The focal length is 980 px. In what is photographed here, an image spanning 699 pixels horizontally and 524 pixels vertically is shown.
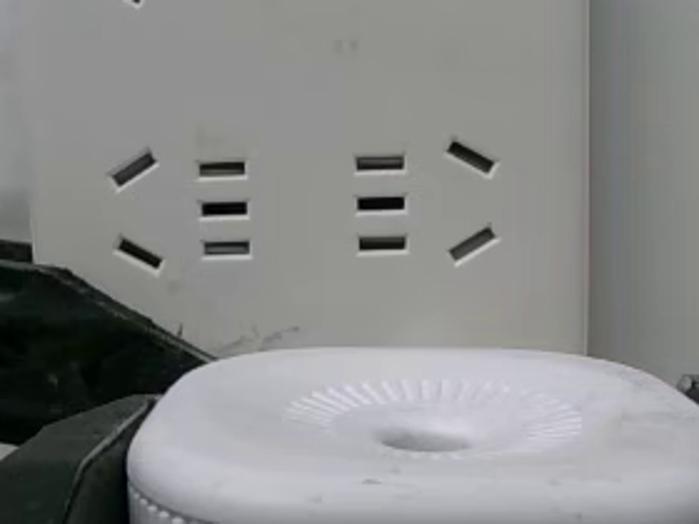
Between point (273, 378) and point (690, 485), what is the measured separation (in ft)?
0.17

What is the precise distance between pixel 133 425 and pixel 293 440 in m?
0.02

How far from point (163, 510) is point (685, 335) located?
0.11 metres

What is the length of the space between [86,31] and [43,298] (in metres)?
0.04

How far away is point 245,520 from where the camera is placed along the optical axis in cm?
7.1

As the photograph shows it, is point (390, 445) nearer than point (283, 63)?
Yes

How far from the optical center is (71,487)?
0.07 meters

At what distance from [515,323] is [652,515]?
7.6 cm

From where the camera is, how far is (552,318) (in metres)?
0.15

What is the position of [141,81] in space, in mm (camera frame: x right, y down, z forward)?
(-31, -26, 146)

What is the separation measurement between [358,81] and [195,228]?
3.3cm

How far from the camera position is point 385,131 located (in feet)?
0.47

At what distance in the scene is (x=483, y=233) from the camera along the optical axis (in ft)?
0.48

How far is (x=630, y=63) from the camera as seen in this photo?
16.0cm

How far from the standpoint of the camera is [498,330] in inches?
5.83

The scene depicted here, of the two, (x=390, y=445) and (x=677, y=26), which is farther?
(x=677, y=26)

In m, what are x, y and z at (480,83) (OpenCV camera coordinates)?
(0.019, -0.025, 0.143)

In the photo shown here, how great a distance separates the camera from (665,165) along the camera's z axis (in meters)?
0.16

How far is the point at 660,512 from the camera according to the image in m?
0.07

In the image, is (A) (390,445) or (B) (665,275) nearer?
(A) (390,445)

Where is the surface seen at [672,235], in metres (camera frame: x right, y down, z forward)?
(0.053, -0.004, 0.161)
